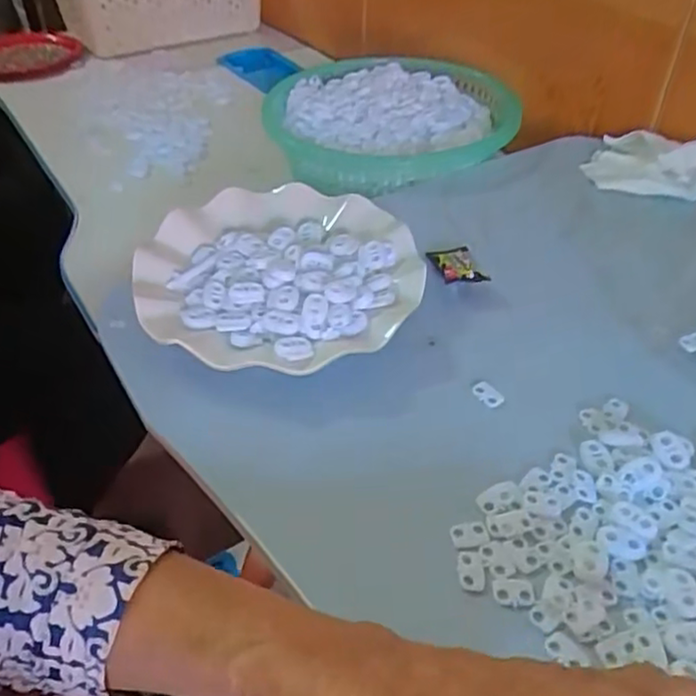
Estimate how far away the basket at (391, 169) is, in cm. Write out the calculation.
Endpoints: (261, 121), (522, 121)
Physical size ≈ 24.7 cm
Apparent size = 522 - 261 = 261 px
Focal length ≈ 670 px
Distance from the camera = focal length · physical size / apparent size = 670 · 24.7 / 261 = 63.4 cm
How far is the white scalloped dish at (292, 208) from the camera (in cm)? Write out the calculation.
Endpoints: (131, 280), (426, 280)
Physical size ≈ 19.2 cm
Apparent size = 426 - 131 = 295 px
Distance from the camera = focal length · physical size / apparent size = 670 · 19.2 / 295 = 43.6 cm
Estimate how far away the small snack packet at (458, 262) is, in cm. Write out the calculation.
Endpoints: (425, 253), (490, 280)
Physical size ≈ 4.8 cm
Apparent size = √((490 - 425)² + (280 - 253)²) = 70 px
Distance from the camera = focal length · physical size / apparent size = 670 · 4.8 / 70 = 45.9 cm
